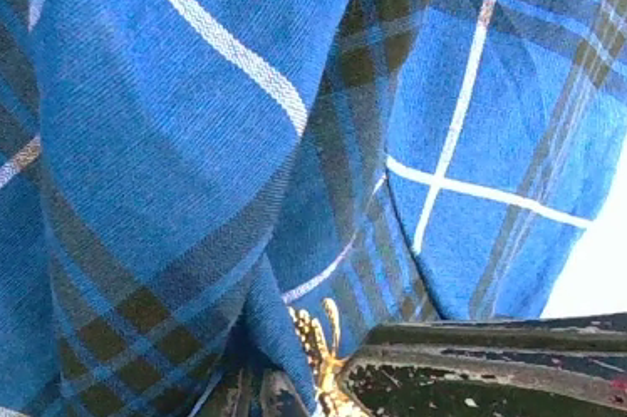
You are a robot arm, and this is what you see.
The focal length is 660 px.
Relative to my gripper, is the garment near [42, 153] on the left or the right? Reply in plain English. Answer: In this image, the garment sits on the gripper's left.
